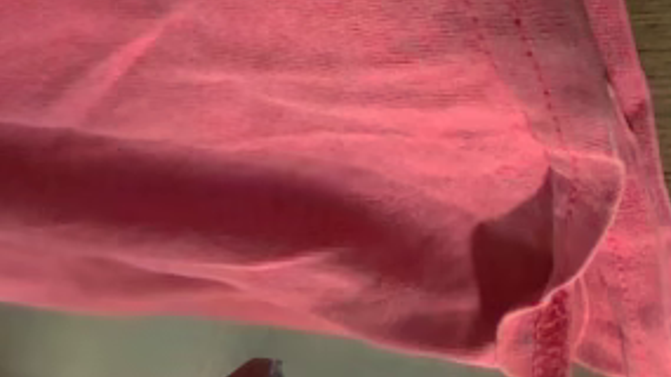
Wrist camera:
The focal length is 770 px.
pixel (643, 3) vs pixel (321, 62), which is further away Answer: Pixel (321, 62).
Say the depth of pixel (335, 24). Measure in mm. No need to be exact. Say it as you would aloud. Answer: One hundred eighteen millimetres.
Would you say pixel (286, 38) or pixel (596, 307) is farther from the camera? Answer: Pixel (596, 307).
depth from camera for pixel (180, 147)
Measure in mm. No need to be exact. Say it as you would aloud. Answer: One hundred sixty-six millimetres.
Compute the depth of pixel (436, 340) in camera coordinates. Measure in mm. No need to be exact. Say it as you would aloud. Answer: One hundred seventy millimetres.
Compute the norm of the vector from pixel (180, 147) to pixel (596, 307). Measure in mm. No need to be exact. Say it as you would aloud. Answer: Ninety-two millimetres.
